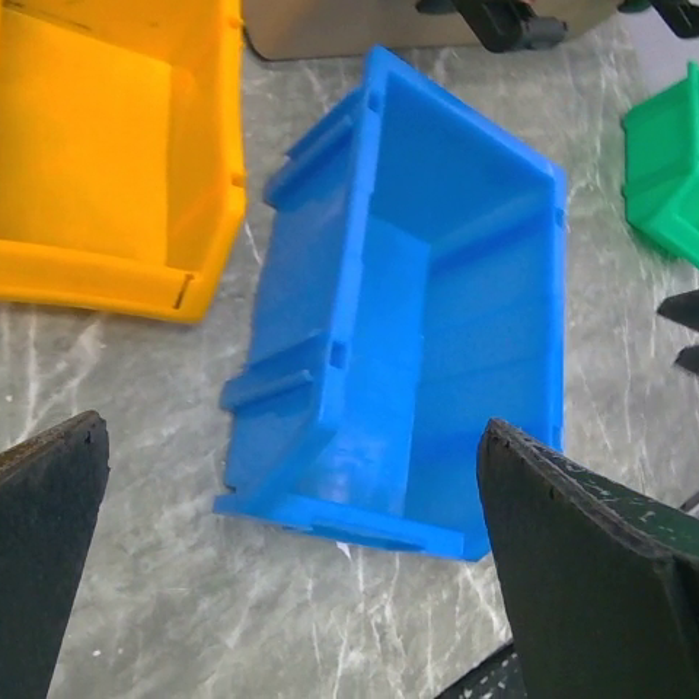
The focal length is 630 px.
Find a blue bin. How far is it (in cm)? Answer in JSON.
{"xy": [407, 342], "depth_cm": 43.8}
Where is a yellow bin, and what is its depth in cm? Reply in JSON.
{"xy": [98, 185], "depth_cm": 34.0}
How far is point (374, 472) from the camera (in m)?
0.400
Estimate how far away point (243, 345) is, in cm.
37.0
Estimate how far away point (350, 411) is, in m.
0.399
